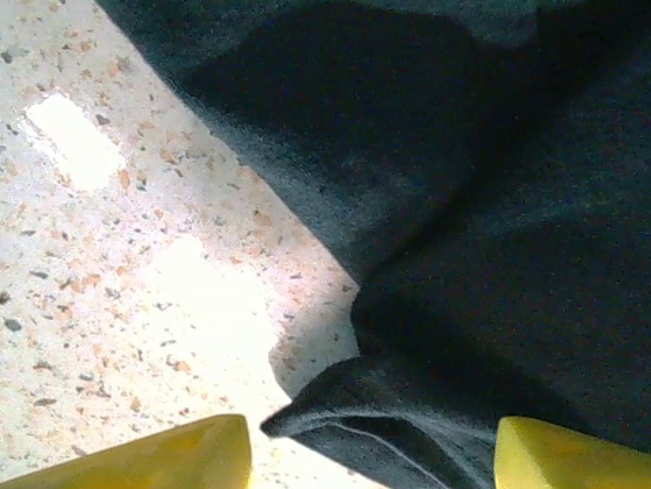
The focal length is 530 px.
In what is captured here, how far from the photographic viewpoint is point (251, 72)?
101 mm

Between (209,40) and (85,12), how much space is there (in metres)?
0.025

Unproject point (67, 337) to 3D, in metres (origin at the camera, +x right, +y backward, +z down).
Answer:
(-0.062, -0.132, 0.022)

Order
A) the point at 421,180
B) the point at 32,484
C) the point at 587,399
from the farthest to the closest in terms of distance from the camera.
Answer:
the point at 587,399
the point at 421,180
the point at 32,484

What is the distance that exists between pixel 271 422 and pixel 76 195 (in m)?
0.067

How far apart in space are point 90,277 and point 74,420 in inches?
1.71

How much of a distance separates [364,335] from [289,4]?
7.2 cm

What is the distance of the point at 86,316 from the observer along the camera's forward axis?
13.0 cm

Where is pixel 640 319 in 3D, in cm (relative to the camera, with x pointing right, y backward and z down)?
(7.5, -12.0, 1.8)

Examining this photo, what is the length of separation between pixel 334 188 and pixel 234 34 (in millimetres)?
34

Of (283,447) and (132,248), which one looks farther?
(283,447)

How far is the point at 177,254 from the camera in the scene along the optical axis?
0.407 feet

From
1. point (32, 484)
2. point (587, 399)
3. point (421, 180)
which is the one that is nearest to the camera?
point (32, 484)

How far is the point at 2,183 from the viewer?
0.117 meters

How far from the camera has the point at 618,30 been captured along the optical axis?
97 millimetres

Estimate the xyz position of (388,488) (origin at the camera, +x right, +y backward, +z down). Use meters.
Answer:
(0.019, -0.157, 0.073)

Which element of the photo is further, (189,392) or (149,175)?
(189,392)

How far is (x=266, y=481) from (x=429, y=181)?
0.331 feet

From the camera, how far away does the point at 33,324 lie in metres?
0.131

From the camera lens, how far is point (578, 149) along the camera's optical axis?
102 millimetres

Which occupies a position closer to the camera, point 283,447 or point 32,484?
point 32,484

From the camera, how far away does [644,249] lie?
0.113 metres

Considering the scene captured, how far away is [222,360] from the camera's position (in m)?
0.136
